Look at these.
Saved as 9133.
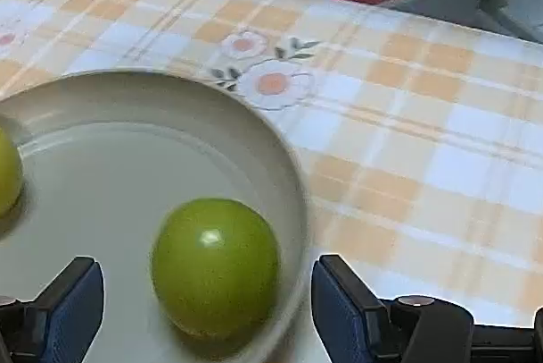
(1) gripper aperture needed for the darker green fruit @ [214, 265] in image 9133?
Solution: Something like 1.8 inches.
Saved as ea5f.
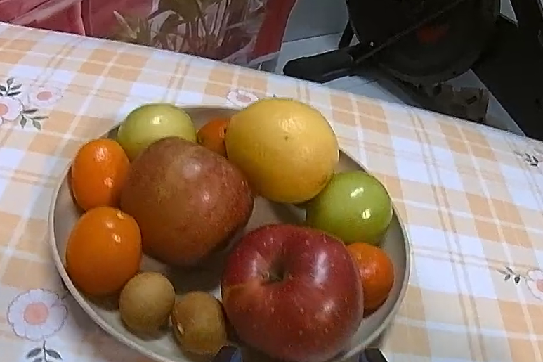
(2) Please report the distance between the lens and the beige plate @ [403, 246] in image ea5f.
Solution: 11.7 inches.
